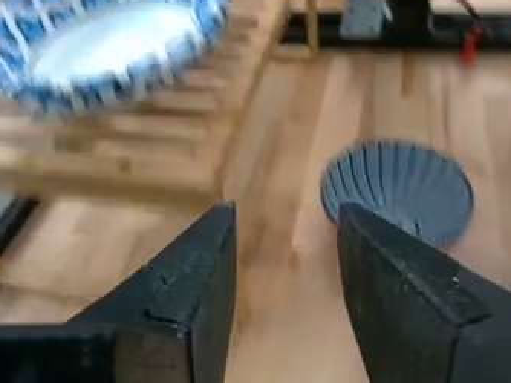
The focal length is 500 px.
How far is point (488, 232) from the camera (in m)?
0.43
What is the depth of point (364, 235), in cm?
8.7
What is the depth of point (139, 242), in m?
0.47
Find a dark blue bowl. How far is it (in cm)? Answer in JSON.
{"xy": [393, 176], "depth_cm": 43.0}
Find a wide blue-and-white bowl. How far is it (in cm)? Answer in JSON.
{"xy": [94, 37], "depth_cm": 38.0}
